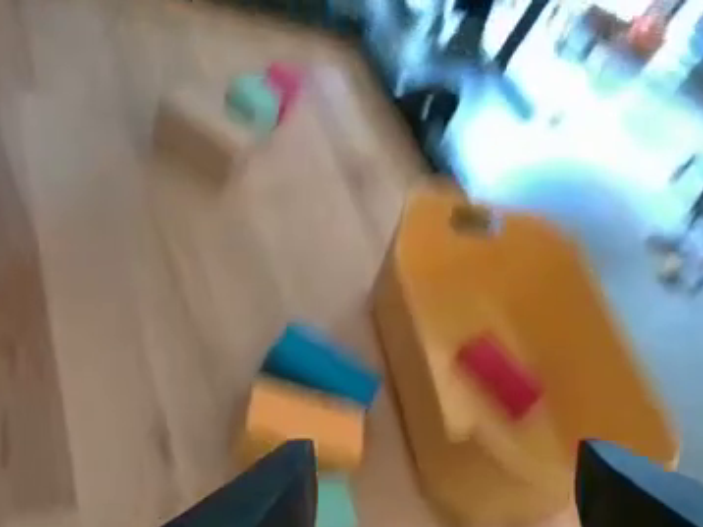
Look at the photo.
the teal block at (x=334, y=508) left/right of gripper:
left
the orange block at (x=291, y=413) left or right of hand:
left
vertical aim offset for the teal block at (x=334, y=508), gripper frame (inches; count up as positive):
-4.8
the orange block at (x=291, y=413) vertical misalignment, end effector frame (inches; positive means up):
-3.2
